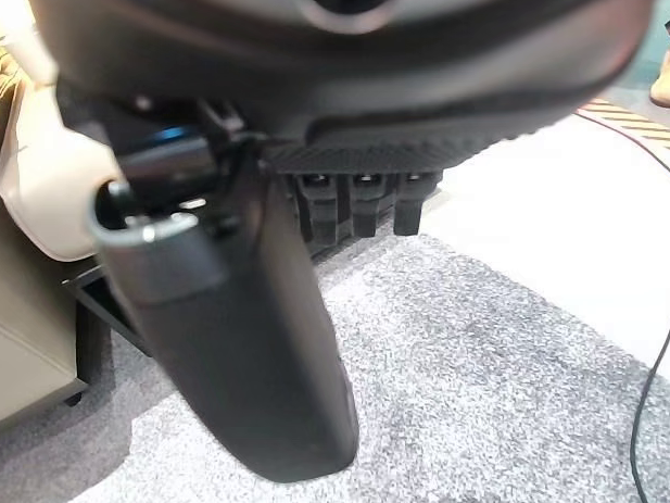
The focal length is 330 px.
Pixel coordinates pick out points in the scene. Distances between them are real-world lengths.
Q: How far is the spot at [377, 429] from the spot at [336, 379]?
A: About 36.3 cm
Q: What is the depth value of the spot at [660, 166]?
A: About 65.7 cm
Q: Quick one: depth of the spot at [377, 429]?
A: About 39.9 cm
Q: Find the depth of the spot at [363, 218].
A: About 12.0 cm
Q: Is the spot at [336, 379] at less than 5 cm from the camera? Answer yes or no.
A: No
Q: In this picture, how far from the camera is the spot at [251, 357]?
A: About 6.9 cm
